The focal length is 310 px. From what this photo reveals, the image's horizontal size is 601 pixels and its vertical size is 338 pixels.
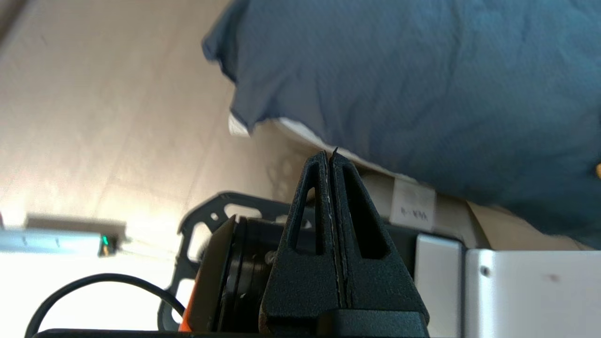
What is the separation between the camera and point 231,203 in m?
0.327

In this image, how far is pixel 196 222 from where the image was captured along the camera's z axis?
11.99 inches

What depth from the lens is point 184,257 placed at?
0.304 metres
